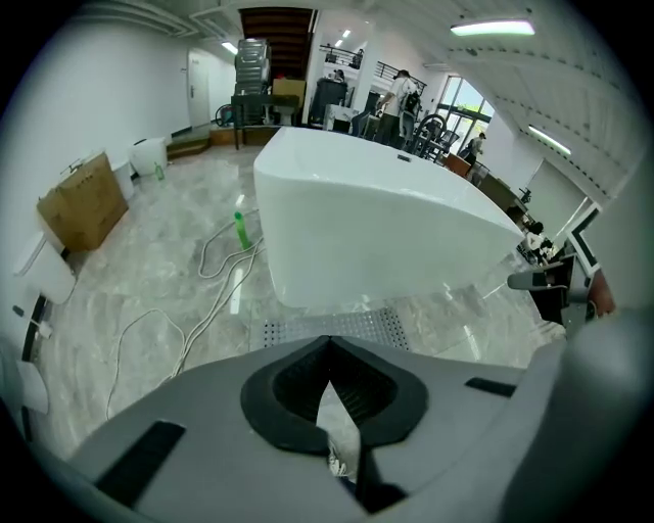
> Which of these is closer to the viewer: the mat at (332, 328) or the tub at (368, 225)? Reply in plain English.
The tub is the nearer one.
> Give me the depth of the point at (381, 313). [centimeters] Reply in plain English.
Somewhere near 71.7 cm.
> quick check: the point at (378, 124) or the point at (406, 202) closer to cam? Reply in plain English.
It's the point at (406, 202).
> I'd like the distance from the camera to the point at (259, 269). [centimeters] Reply in plain English.
Depth: 74.8 cm.
> Along the viewing direction, how far away is the point at (243, 351) in centimeters? Reply in plain English.
The camera is 50.0 cm from the point at (243, 351).
> I'd like the distance from the camera to the point at (450, 267). [centimeters] Reply in plain English.
Estimated at 59.0 cm.
> Estimate, in the real 3D scene, the distance from the mat at (332, 328) to the point at (450, 267). [centimeters] Reply in plain English.
Looks like 59.8 cm.
